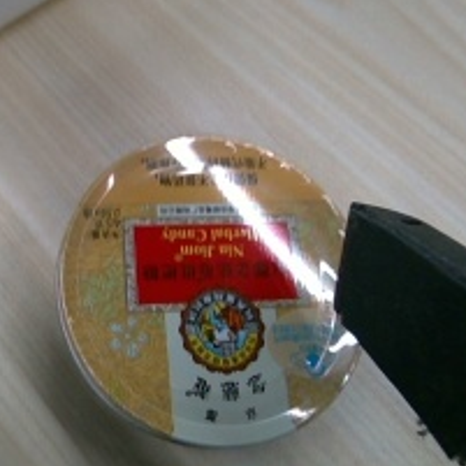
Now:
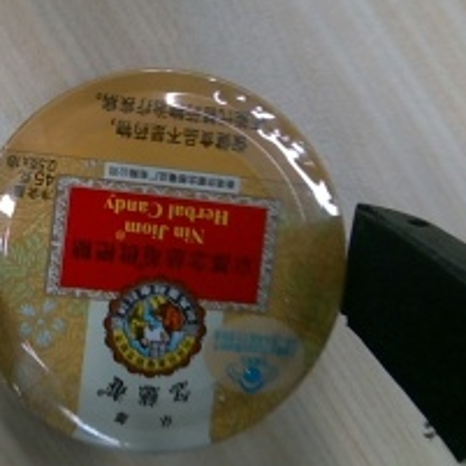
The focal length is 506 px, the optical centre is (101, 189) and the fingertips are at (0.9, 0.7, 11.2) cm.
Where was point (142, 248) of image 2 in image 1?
[197, 265]
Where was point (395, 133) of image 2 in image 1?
[371, 176]
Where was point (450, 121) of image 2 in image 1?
[411, 162]
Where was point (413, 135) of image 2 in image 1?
[386, 176]
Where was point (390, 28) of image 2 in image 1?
[340, 105]
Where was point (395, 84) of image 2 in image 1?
[358, 142]
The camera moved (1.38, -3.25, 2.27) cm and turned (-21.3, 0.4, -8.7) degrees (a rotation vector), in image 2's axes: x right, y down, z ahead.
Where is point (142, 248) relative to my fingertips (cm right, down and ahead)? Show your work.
In image 1: (197, 265)
Lens distortion: small
Corrected for the turn = (197, 265) rotated by (21.3, -0.4, 8.7) degrees = (196, 89)
Parallax in y = 89 - 248 = -159 px
Pixels from centre = 89 - 189 = -100 px
Depth = (focal length * move down - pixels from centre * move ahead) / parallax = (506 * (-3.25) - (-100) * 2.27) / (-159) = (-1644.5 - (-227)) / (-159) = -1417.5 / (-159) = 8.9 cm
Right of the camera = (x - centre x) * depth / focal length = (142 - 101) * 8.9 / 506 = 0.7 cm
Down from the camera = (y - centre y) * depth / focal length = (248 - 189) * 8.9 / 506 = 1.0 cm
Offset = (right, down, depth) - fingertips = (0.7, 1.0, 8.9) - (0.9, 0.7, 11.2) = (-0.2, 0.3, -2.3) cm
Between the fingers? yes
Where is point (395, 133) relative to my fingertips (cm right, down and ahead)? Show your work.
In image 1: (371, 176)
Lens distortion: small
Corrected for the turn = (371, 176) rotated by (21.3, -0.4, 8.7) degrees = (398, 23)
Parallax in y = 23 - 133 = -110 px
Pixels from centre = 23 - 189 = -166 px
Depth = (focal length * move down - pixels from centre * move ahead) / parallax = (506 * (-3.25) - (-166) * 2.27) / (-110) = (-1644.5 - (-376.82)) / (-110) = -1267.68 / (-110) = 11.5 cm
Right of the camera = (x - centre x) * depth / focal length = (395 - 101) * 11.5 / 506 = 6.7 cm
Down from the camera = (y - centre y) * depth / focal length = (133 - 189) * 11.5 / 506 = -1.3 cm
Offset = (right, down, depth) - fingertips = (6.7, -1.3, 11.5) - (0.9, 0.7, 11.2) = (5.8, -2.0, 0.3) cm
Between the fingers? no
